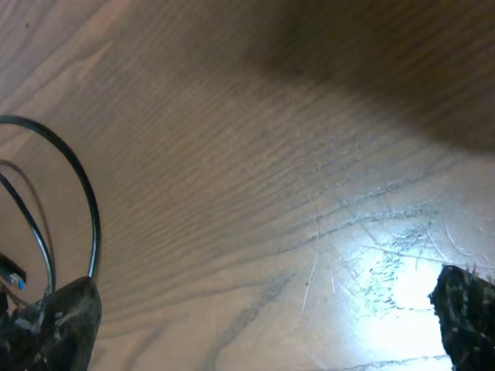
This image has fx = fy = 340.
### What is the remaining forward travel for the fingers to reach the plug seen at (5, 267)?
0.178 m.

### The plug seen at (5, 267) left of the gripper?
Yes.

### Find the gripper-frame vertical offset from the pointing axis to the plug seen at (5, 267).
Down 0.130 m.

